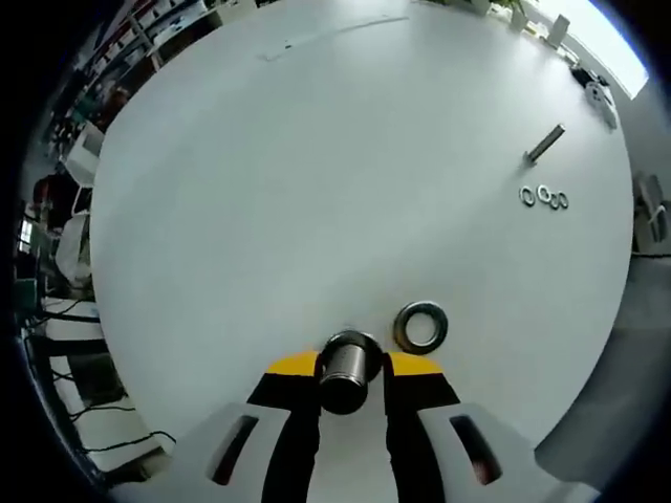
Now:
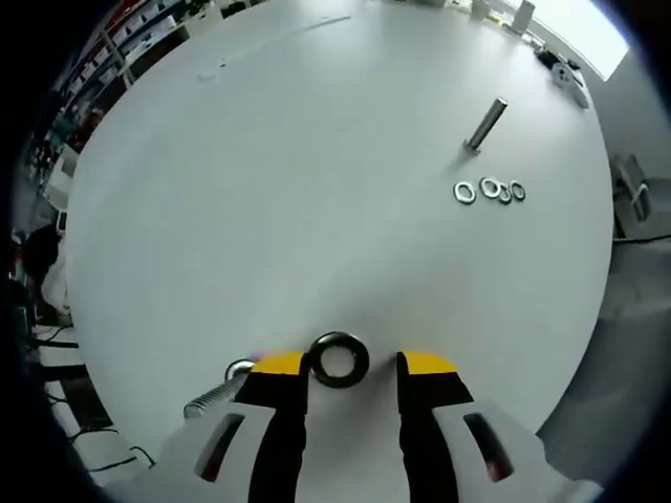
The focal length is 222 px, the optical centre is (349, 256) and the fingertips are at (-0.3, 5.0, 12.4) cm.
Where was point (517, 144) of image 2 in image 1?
[561, 157]
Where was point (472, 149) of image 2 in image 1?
[531, 160]
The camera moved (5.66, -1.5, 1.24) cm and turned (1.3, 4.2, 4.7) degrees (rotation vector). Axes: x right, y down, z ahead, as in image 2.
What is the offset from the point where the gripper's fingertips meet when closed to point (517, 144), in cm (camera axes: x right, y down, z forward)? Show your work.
Match in image 1: (561, 157)
Lens distortion: too large to triangulate
Estimated depth: about 16.2 cm
Right of the camera: about 17.7 cm
Down from the camera: about -11.9 cm
From the fingertips = (right, down, depth) - fingertips = (17.7, -11.9, 16.2) - (-0.3, 5.0, 12.4) = (18.0, -16.9, 3.8) cm
Between the fingers? no
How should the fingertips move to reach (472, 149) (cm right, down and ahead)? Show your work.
Match in image 1: (531, 160)
Lens distortion: too large to triangulate
Estimated depth: about 15.7 cm
Right of the camera: about 10.8 cm
Down from the camera: about -9.4 cm
From the fingertips = (right, down, depth) - fingertips = (10.8, -9.4, 15.7) - (-0.3, 5.0, 12.4) = (11.1, -14.4, 3.3) cm
Between the fingers? no
